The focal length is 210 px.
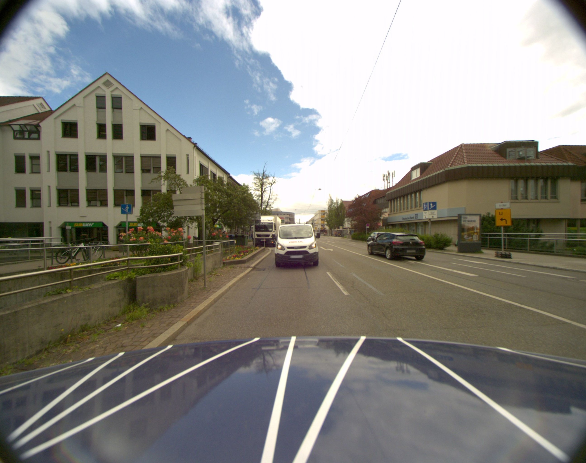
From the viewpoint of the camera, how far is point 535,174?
67.0 ft

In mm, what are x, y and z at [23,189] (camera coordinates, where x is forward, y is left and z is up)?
(20094, 26419, 4328)

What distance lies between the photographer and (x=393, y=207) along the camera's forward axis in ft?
112

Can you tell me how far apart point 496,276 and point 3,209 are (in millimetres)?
37771

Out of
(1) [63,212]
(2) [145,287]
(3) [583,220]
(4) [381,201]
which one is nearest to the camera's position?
(2) [145,287]

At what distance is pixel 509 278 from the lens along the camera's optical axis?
707 centimetres

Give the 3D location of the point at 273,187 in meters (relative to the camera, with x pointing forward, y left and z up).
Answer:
(39.93, 4.04, 9.04)

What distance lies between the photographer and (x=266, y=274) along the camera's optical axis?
8490mm

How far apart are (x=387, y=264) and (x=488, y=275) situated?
11.4 ft

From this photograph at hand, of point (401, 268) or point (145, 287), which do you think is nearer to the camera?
point (145, 287)

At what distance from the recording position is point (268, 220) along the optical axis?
891 inches

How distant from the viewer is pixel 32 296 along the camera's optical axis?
7.03 m

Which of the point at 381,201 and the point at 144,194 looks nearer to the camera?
the point at 144,194

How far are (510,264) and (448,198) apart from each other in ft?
48.8

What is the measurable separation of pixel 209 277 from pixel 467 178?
25.3 metres

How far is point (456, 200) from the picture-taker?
2161cm

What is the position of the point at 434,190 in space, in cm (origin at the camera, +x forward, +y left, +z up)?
(2434, -1657, 513)

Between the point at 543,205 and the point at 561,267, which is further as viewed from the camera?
the point at 543,205

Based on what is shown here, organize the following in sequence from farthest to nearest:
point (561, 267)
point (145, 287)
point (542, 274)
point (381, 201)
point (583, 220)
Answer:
1. point (381, 201)
2. point (583, 220)
3. point (561, 267)
4. point (542, 274)
5. point (145, 287)

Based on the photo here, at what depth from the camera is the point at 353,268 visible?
9.18m

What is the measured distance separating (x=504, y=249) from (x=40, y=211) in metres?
41.7

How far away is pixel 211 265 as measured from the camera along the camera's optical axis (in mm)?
7728

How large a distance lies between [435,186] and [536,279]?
66.6 ft
